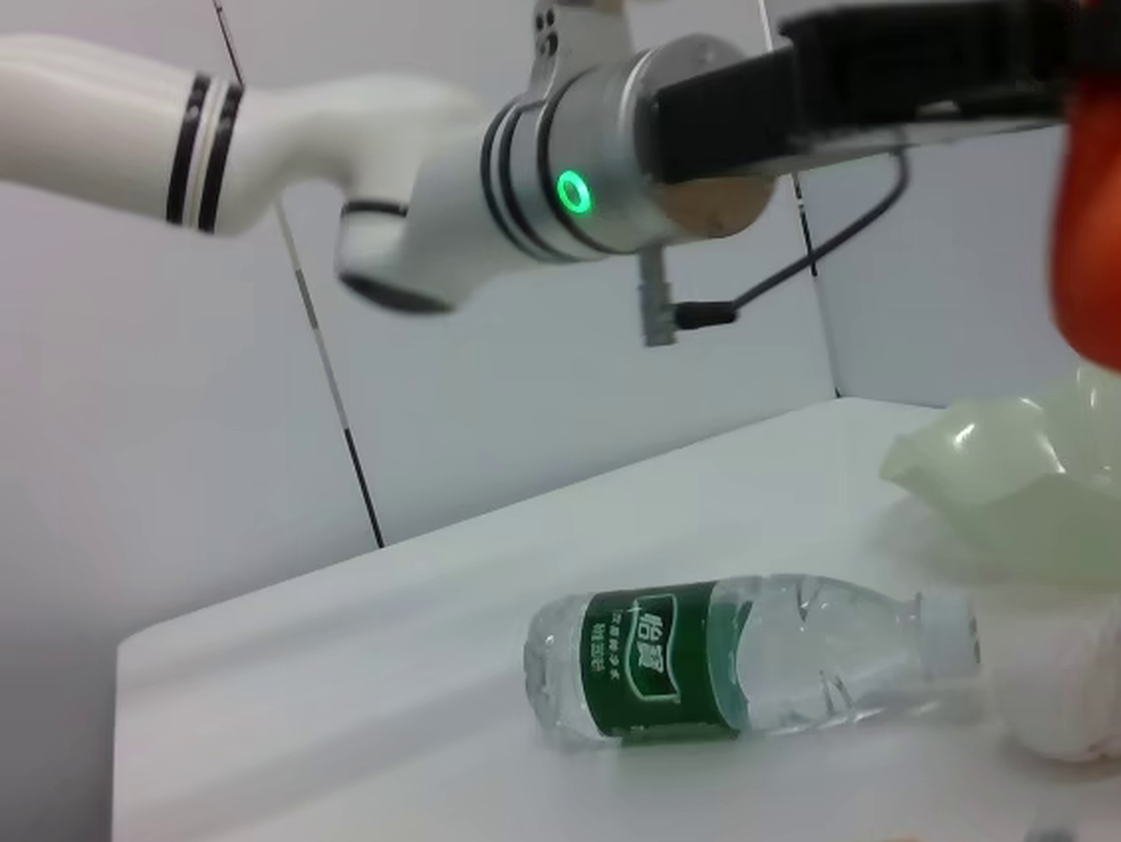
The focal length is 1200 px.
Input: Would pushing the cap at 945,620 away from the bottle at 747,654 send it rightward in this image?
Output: yes
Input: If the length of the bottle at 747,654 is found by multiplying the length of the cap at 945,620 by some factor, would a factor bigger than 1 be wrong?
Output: no
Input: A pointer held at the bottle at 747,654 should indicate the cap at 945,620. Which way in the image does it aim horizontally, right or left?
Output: right
